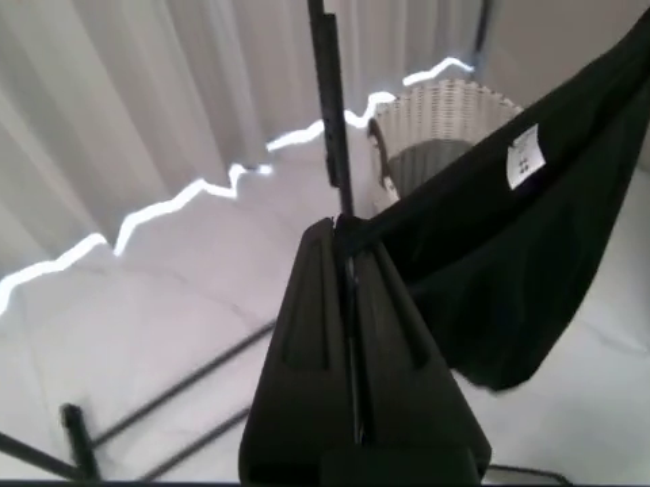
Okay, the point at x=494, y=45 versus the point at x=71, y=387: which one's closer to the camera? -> the point at x=71, y=387
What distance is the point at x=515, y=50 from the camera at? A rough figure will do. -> 5ft
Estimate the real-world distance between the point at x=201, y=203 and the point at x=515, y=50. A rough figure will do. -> 4ft
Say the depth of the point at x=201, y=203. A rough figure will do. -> 5ft
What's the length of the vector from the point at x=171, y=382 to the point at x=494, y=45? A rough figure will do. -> 5ft
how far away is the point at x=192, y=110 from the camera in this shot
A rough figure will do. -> 4ft
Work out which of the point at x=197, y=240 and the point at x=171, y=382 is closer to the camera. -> the point at x=171, y=382
